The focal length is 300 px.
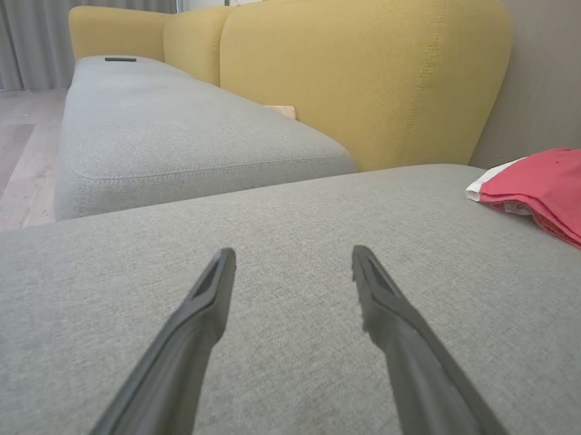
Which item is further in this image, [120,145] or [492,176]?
[120,145]

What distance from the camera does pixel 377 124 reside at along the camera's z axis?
26.10 inches

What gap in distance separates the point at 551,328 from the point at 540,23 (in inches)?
30.18

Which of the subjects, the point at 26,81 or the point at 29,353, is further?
the point at 26,81

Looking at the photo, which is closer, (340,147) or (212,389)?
(212,389)

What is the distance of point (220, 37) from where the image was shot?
55.40 inches

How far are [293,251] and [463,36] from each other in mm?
598

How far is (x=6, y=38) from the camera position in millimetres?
2514

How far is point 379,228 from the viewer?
25.7 cm

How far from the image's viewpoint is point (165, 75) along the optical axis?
127.0cm

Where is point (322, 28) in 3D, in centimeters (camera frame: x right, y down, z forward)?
(8.3, -49.2, 77.8)

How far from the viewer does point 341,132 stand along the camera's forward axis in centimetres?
76.1

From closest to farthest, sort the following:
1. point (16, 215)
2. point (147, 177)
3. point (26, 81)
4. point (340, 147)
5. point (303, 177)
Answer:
point (147, 177)
point (303, 177)
point (340, 147)
point (16, 215)
point (26, 81)

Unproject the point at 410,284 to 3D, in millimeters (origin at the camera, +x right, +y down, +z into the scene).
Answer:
(79, 44, 192)

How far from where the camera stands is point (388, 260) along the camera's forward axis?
215 millimetres

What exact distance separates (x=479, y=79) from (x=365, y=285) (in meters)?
0.731

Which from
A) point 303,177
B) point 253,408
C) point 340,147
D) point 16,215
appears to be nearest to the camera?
point 253,408

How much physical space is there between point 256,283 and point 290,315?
0.032 m

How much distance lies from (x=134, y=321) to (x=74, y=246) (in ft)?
0.328

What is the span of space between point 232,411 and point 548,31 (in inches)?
35.45

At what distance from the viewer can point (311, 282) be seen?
0.185m

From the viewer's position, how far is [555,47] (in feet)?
1.996

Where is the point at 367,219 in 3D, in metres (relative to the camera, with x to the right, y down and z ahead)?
(0.070, 0.001, 0.271)
